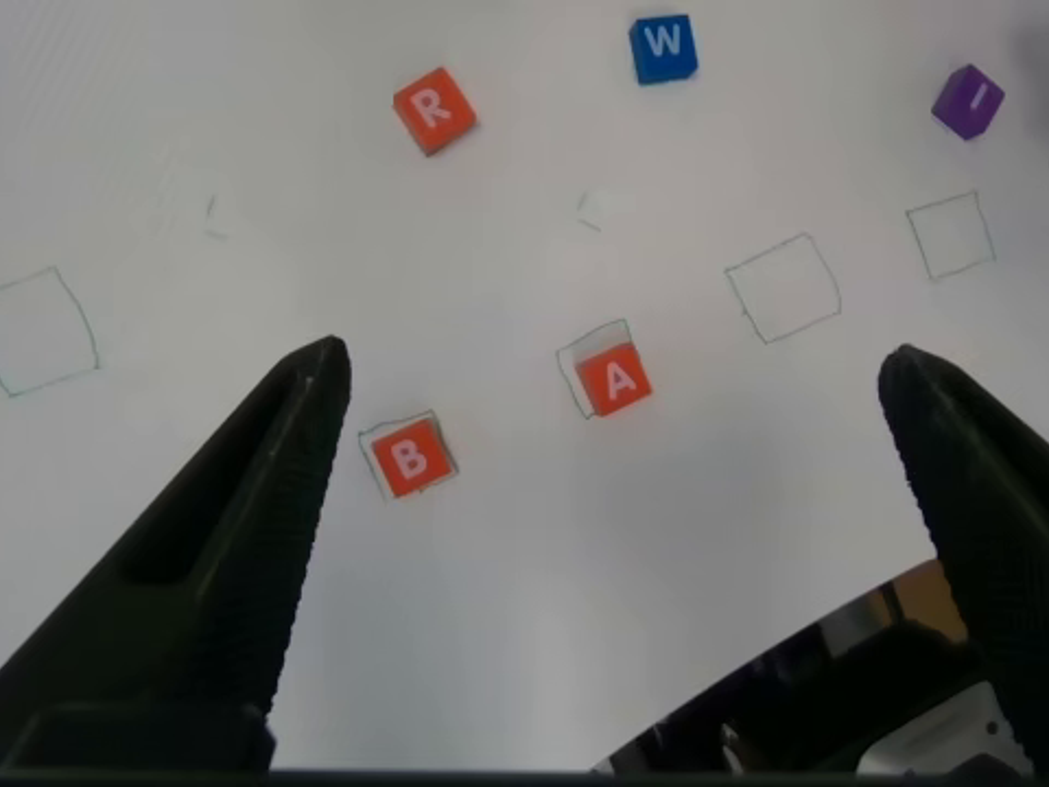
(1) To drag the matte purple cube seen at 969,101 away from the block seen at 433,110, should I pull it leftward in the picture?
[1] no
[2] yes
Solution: 1
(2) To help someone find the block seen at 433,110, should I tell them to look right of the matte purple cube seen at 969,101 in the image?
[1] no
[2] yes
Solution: 1
